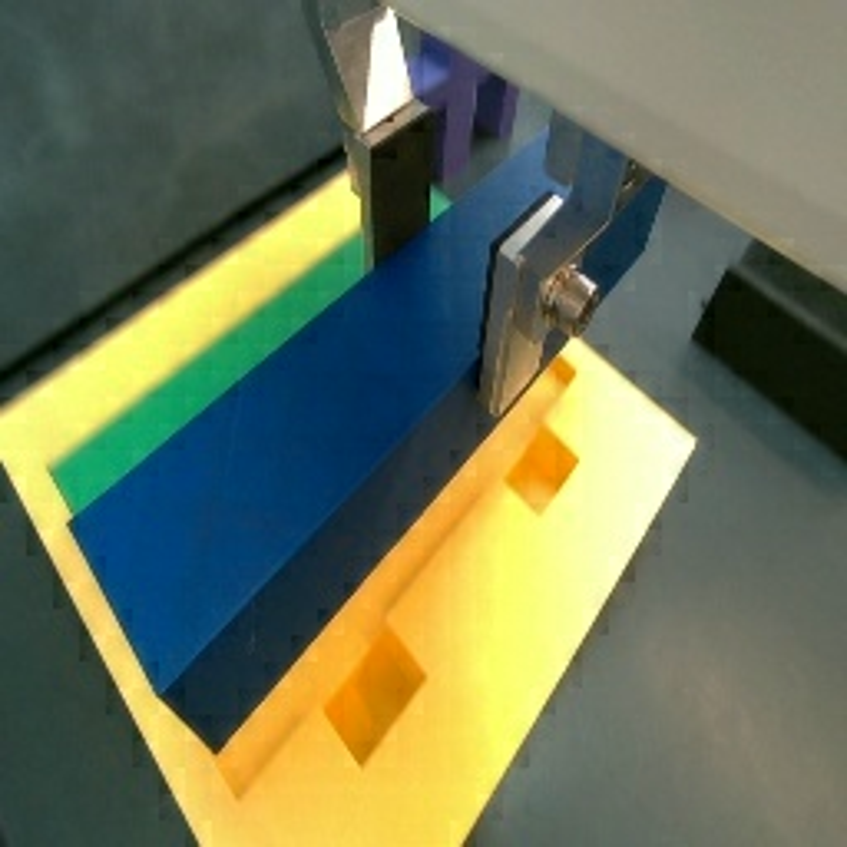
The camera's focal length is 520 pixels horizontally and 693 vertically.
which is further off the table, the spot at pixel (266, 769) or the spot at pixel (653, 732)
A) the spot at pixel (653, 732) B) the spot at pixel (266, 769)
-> B
